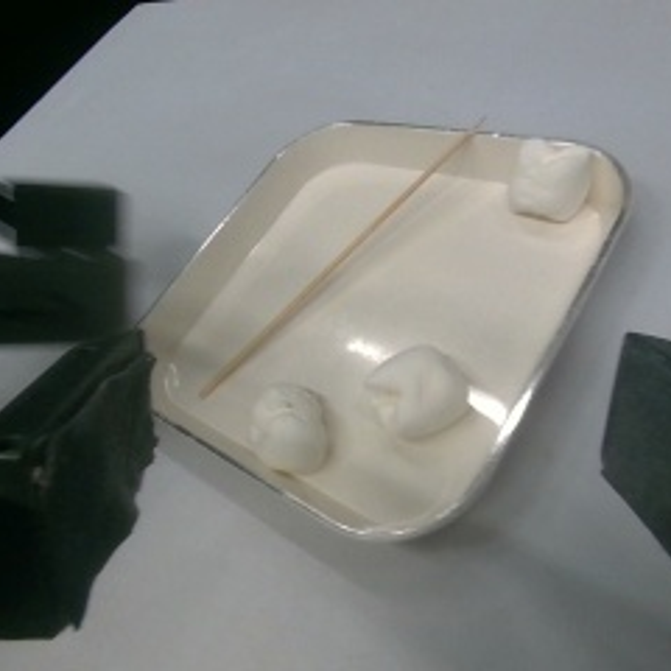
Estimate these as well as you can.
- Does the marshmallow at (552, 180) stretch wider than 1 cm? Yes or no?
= yes
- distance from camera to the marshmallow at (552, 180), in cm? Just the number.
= 20.7
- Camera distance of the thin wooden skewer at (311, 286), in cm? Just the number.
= 24.2
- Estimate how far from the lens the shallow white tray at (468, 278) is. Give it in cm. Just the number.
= 21.4
